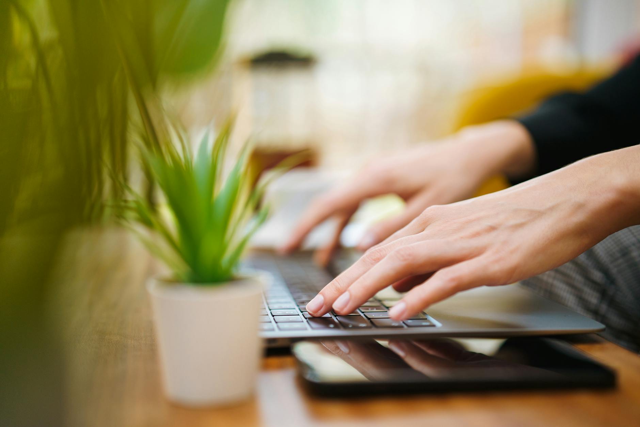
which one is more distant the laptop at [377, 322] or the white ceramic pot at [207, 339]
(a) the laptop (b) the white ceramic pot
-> (a)
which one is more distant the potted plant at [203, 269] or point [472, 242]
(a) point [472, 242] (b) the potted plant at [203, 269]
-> (a)
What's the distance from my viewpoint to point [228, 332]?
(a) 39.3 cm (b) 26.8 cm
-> (a)
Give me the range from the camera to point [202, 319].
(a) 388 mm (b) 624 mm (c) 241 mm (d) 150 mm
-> (a)
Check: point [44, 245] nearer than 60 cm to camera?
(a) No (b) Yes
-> (b)
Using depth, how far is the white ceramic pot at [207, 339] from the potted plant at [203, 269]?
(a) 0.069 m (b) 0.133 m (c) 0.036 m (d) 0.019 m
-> (c)
